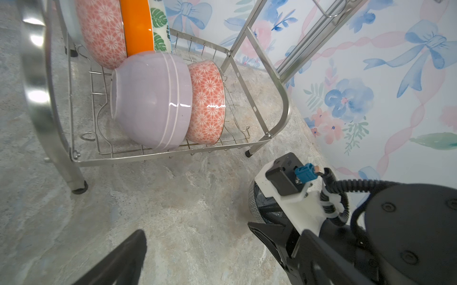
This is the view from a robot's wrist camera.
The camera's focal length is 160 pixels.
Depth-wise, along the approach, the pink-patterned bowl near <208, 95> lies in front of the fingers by 5.4 inches.
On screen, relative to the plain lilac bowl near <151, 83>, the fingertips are lower.
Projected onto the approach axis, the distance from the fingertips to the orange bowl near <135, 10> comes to 7.1 inches.
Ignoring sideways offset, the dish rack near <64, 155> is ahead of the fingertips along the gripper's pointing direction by 2.3 inches.
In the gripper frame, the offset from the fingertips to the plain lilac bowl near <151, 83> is 2.7 inches left, 2.7 inches up and 4.1 inches forward.
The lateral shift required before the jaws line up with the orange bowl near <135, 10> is 4.1 inches left.
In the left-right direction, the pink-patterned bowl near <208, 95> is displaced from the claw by 0.7 inches left.
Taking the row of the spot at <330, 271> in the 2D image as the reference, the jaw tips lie above it.
